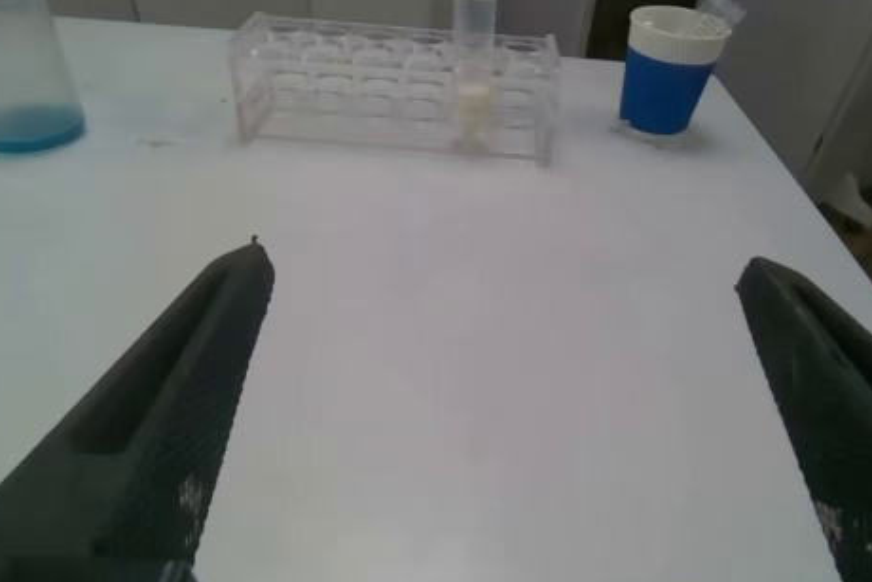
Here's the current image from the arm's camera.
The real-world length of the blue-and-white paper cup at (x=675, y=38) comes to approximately 10.1 centimetres.
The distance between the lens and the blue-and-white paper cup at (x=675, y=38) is 45.4 centimetres.
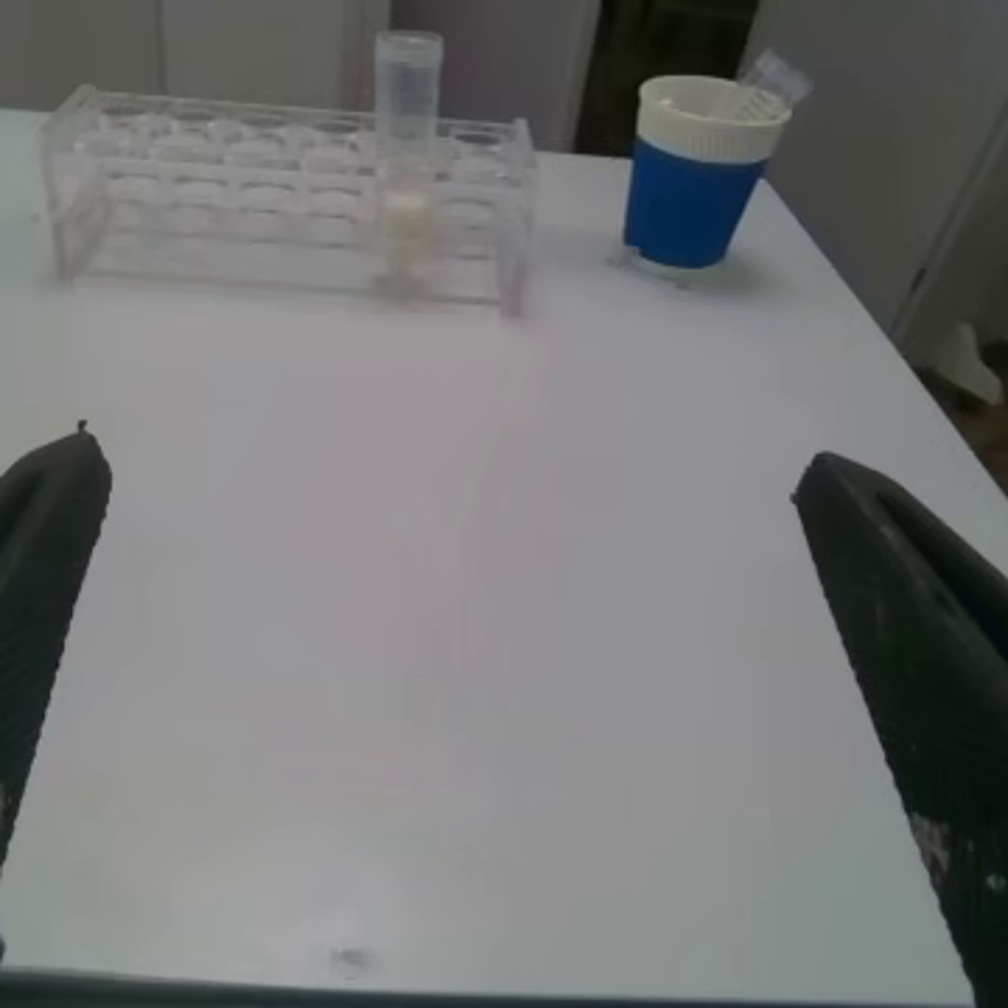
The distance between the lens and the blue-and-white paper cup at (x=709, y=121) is 44.8 centimetres.
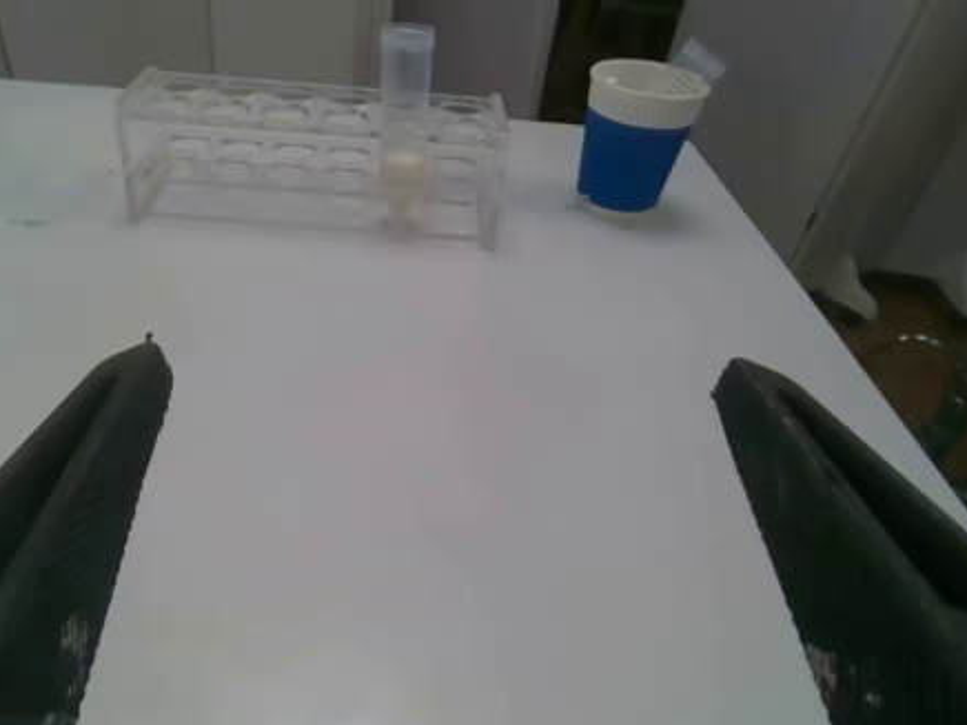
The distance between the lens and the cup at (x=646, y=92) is 48.7 centimetres.
